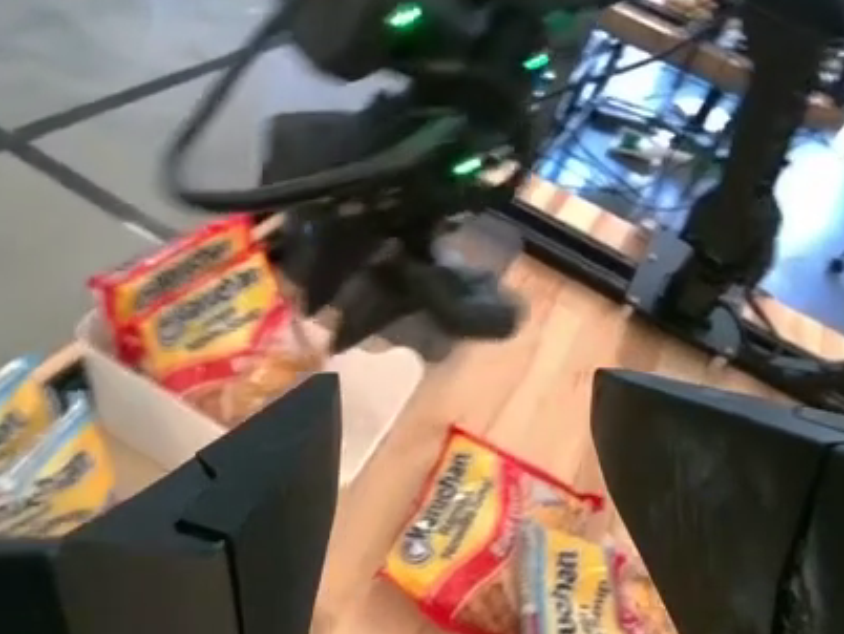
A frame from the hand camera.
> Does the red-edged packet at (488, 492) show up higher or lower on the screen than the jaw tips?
lower
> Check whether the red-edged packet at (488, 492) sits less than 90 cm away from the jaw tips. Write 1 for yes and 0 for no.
1
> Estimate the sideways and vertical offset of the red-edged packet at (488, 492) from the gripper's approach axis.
right 4.6 cm / down 23.3 cm
